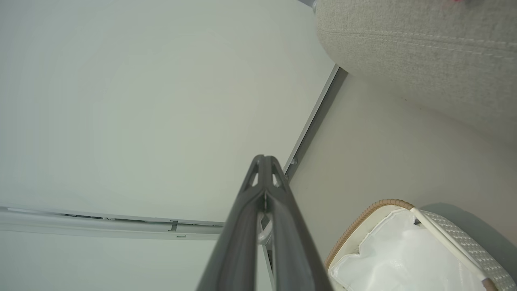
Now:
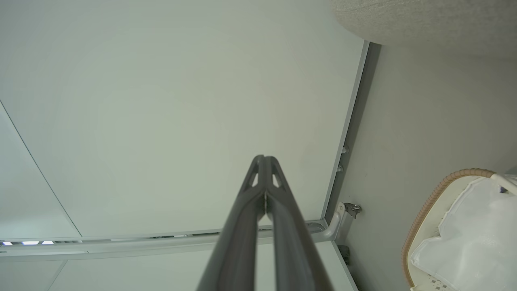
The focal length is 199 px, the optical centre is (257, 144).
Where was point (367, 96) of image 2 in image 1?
[324, 117]
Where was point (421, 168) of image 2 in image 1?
[354, 191]
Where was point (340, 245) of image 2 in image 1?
[270, 249]
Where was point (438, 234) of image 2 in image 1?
[358, 252]
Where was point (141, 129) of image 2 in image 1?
[80, 88]
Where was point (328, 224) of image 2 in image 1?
[262, 228]
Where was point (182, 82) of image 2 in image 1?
[145, 49]
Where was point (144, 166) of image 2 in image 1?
[74, 131]
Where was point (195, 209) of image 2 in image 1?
[126, 192]
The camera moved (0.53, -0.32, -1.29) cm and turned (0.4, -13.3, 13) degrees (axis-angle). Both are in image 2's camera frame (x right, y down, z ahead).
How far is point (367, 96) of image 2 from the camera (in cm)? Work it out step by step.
In image 1: (324, 117)
Lens distortion: small
With the camera's turn undone = (324, 117) rotated by (-0.4, 13.3, -13) degrees = (371, 94)
Disparity in x = 371 - 367 = 4 px, too small to triangulate
Estimated depth ≈ 74.3 cm
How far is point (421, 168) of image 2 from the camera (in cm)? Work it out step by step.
In image 1: (354, 191)
Lens distortion: small
With the camera's turn undone = (354, 191) rotated by (-0.4, 13.3, -13) degrees = (430, 168)
Disparity in x = 430 - 421 = 9 px, too small to triangulate
Estimated depth ≈ 54.3 cm
